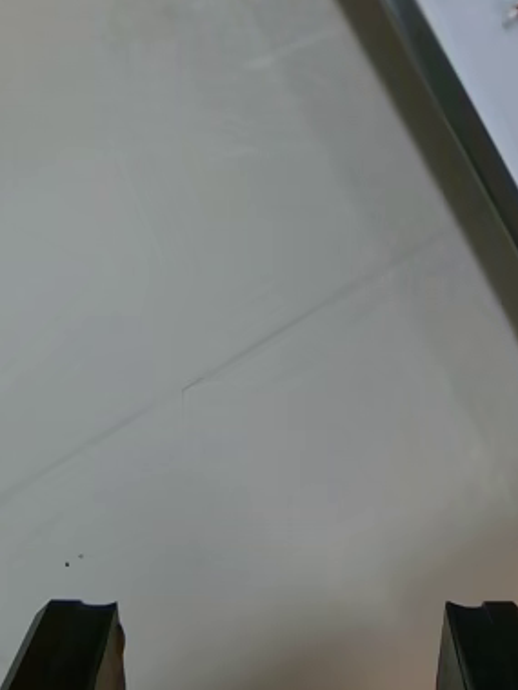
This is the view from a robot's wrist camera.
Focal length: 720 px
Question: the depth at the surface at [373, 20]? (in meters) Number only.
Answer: 0.28

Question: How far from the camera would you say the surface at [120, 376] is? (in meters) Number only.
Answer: 0.29

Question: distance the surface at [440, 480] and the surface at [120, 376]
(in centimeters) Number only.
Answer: 14

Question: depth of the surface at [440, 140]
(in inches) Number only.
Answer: 11

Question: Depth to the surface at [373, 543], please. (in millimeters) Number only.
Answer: 306

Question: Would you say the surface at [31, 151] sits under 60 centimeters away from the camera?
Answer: Yes

